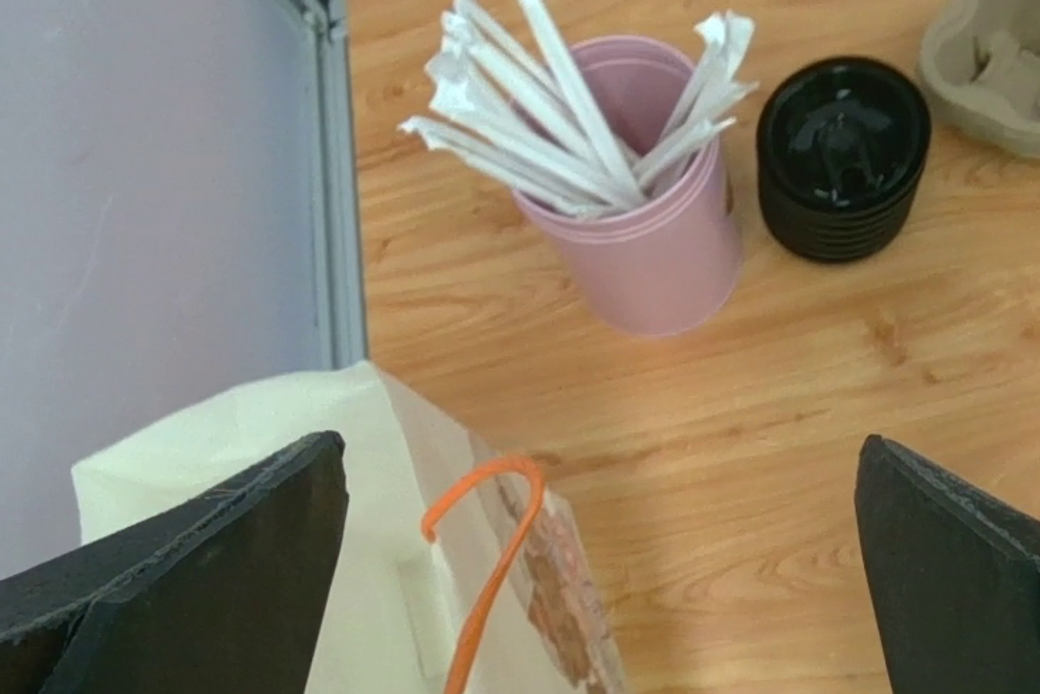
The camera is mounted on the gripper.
Working left-to-right across the frame, which of the round black lid and the pink cup gets handled last, the pink cup or the round black lid?
=> The round black lid
If a cursor moved straight across the picture from right to left, would it pass the pink cup before the round black lid?
=> No
